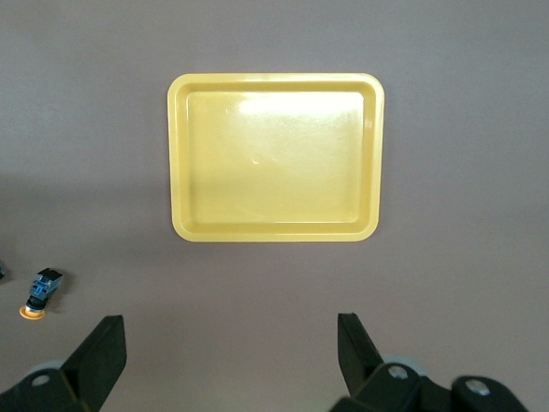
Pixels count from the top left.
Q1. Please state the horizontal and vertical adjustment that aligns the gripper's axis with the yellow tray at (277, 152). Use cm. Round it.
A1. right by 5 centimetres; up by 7 centimetres

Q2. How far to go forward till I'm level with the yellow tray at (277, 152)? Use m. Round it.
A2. about 0.44 metres

